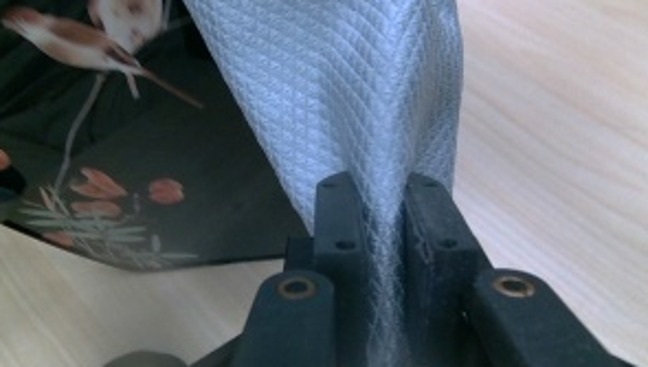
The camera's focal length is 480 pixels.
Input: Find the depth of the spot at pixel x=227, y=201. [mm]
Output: Approximately 230 millimeters.
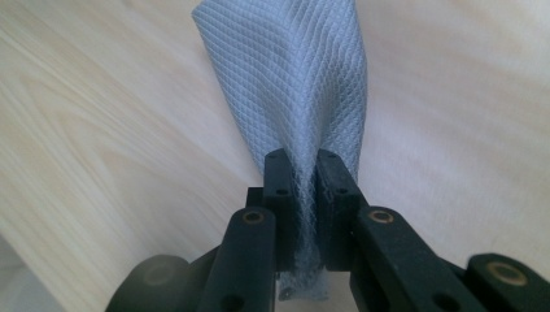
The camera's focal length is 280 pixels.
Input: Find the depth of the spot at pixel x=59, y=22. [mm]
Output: Approximately 186 millimeters.
